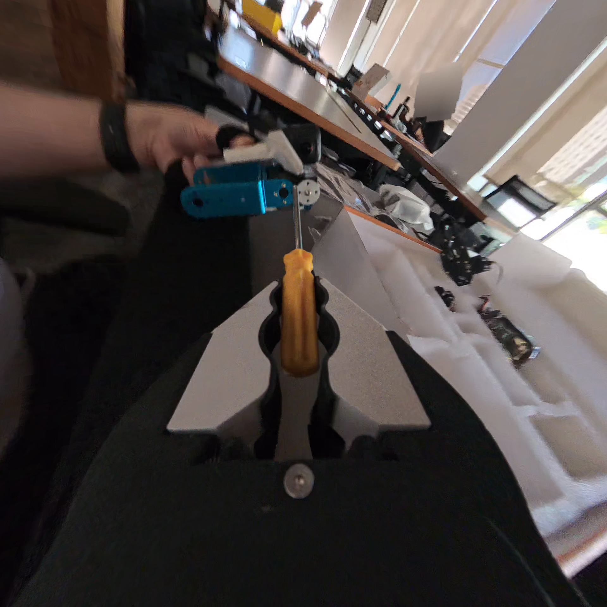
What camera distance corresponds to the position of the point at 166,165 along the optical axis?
27.0cm

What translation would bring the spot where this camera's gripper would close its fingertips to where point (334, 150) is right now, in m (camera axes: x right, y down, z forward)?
(0.126, -0.600, 0.871)

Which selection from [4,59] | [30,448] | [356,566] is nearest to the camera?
[356,566]

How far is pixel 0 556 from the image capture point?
0.139 metres

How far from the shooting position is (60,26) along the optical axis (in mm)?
1403

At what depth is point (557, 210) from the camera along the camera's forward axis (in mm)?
2920

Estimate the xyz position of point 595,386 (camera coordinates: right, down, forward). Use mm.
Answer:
(398, 114, 347)

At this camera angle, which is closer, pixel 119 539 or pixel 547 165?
pixel 119 539

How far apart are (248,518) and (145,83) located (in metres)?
1.554

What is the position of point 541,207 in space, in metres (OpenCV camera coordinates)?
(1.758, -0.706, 1.879)

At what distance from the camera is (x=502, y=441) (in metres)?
0.236

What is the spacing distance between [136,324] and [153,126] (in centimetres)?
21.0

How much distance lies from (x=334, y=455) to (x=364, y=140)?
1.142 metres

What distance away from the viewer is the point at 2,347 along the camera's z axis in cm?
17.5

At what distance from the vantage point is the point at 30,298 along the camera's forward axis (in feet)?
0.791

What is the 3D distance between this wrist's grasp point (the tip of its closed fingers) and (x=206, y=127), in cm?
20.6

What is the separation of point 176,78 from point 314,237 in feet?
3.754

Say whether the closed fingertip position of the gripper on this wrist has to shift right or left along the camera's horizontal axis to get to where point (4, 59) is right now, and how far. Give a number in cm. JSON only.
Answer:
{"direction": "left", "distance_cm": 179.7}

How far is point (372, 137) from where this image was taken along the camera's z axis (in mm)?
1191

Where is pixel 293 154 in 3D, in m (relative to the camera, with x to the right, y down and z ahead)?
(-0.009, -0.127, 0.218)

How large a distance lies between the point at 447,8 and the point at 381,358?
7366 mm

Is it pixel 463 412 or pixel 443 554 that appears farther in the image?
pixel 463 412

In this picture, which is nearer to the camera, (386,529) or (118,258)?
(386,529)

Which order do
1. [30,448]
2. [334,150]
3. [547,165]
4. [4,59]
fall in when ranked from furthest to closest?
1. [547,165]
2. [4,59]
3. [334,150]
4. [30,448]

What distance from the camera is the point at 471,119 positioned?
12.186ft

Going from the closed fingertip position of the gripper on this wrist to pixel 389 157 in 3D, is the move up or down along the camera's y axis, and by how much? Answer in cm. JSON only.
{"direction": "up", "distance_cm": 58.4}

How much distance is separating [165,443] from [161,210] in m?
0.264
